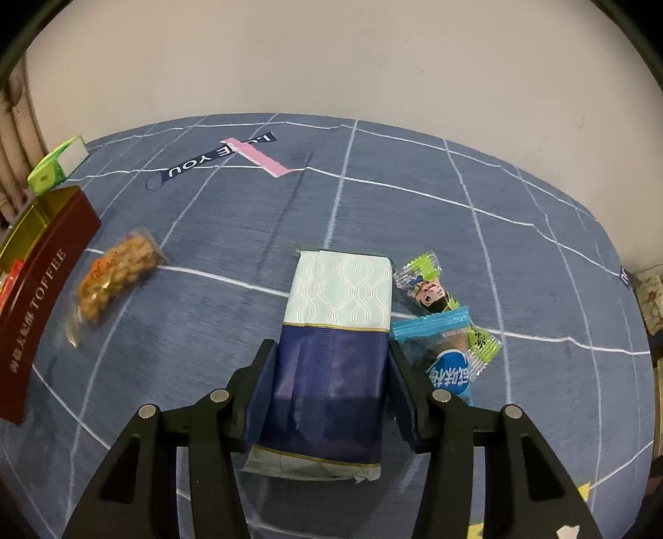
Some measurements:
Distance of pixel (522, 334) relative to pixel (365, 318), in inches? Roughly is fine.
Looks like 5 inches.

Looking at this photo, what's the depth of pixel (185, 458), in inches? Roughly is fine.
Pixel (185, 458) sits about 3 inches away.

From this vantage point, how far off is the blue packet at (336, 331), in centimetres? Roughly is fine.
11 centimetres.

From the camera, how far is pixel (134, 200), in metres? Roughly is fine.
Around 0.20 metres.

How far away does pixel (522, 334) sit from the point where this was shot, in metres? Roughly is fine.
It's about 0.14 metres away.

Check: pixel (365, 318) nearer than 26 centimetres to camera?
yes

